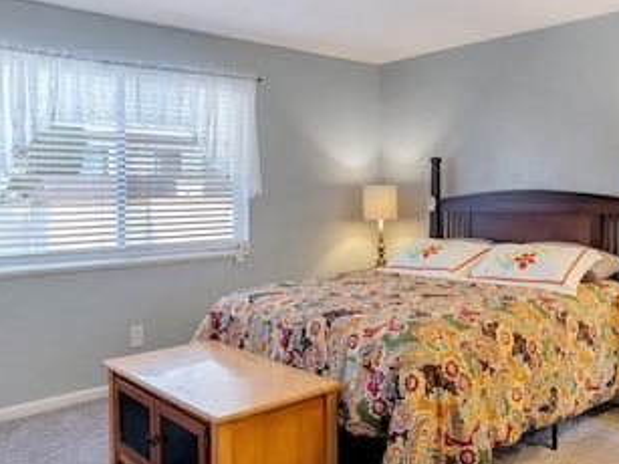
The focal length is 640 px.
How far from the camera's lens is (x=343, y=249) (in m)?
5.02

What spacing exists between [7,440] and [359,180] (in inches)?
118

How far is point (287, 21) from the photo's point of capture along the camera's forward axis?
3877 millimetres

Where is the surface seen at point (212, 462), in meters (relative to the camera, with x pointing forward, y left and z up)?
(2.21, 0.32, -0.78)

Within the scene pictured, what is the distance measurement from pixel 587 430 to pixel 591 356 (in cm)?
40

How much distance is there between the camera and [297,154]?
4.69 meters

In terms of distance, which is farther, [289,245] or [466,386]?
[289,245]

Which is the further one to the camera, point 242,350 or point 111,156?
point 111,156

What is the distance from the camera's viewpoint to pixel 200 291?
4293 mm

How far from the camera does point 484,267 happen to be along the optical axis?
3.66 metres

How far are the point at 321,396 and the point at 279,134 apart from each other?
8.29ft

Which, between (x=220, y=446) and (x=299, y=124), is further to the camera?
(x=299, y=124)

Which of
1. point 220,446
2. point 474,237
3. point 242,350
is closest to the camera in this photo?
point 220,446

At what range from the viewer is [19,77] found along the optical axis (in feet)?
11.5

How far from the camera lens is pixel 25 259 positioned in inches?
144

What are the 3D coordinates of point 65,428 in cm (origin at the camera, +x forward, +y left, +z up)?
(341, 124, -100)

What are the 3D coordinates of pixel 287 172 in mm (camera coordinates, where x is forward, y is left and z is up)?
(4641, 151, 440)

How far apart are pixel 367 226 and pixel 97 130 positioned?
7.46ft

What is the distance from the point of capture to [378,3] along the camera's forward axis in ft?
11.4

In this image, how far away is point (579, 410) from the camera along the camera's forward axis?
301cm

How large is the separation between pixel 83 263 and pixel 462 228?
2.53 metres

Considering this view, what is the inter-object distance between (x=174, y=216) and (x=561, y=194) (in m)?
2.48

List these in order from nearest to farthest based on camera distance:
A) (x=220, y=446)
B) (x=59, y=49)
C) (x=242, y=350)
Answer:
(x=220, y=446) < (x=242, y=350) < (x=59, y=49)
